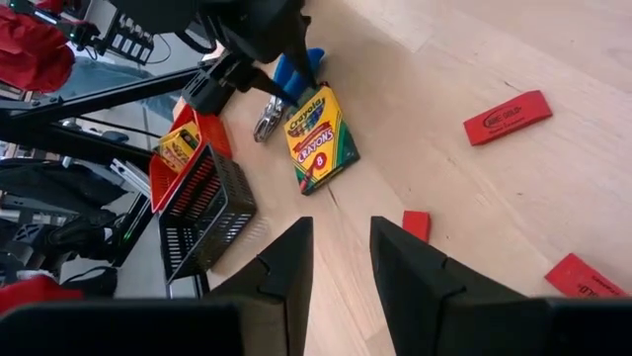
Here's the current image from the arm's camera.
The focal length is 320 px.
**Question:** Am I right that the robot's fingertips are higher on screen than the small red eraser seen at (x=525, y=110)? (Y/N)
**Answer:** N

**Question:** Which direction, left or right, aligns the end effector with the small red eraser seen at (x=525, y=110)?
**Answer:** right

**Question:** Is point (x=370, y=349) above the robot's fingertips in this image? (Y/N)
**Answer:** N

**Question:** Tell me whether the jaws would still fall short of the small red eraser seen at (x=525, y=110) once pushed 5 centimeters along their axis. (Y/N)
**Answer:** Y

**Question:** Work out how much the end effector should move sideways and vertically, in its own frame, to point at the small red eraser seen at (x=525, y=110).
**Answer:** right by 12.8 centimeters and up by 2.3 centimeters

